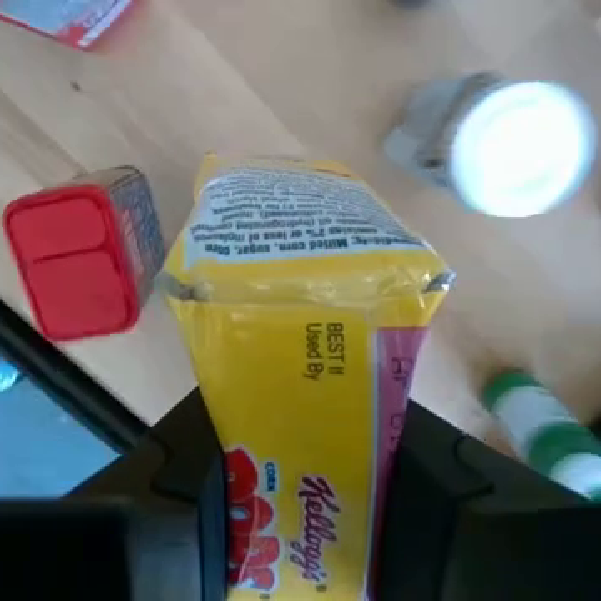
Does the white lid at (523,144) span less than 0.1 metres in width?
[1] Yes
[2] No
[1]
Is the red-lidded container at (82,226) sitting left or right of the white lid in the photo?
[1] right
[2] left
[2]
